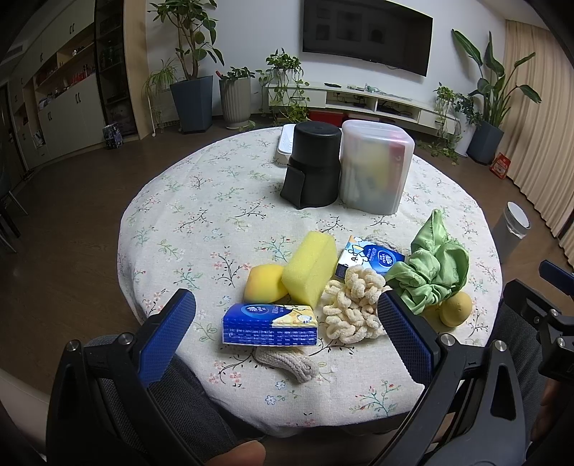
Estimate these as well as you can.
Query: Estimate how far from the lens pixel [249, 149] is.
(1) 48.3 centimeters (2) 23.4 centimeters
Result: 1
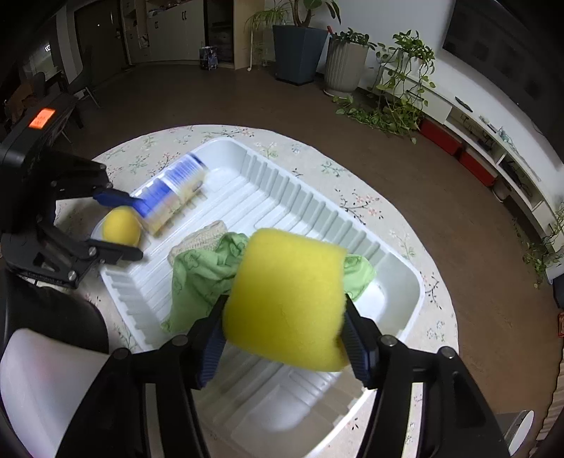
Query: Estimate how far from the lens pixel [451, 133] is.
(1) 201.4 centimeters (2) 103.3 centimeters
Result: 2
